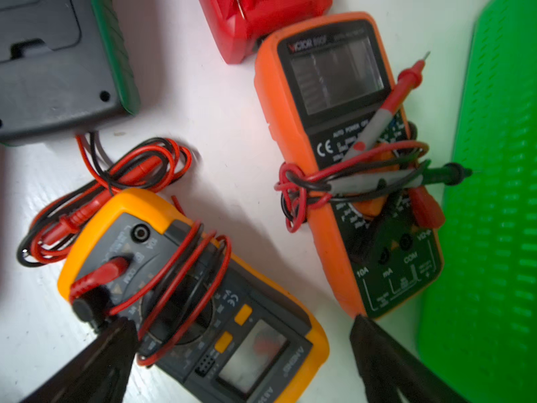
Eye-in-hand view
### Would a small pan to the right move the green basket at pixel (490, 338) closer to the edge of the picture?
no

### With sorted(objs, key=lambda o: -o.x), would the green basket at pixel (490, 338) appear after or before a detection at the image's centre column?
before

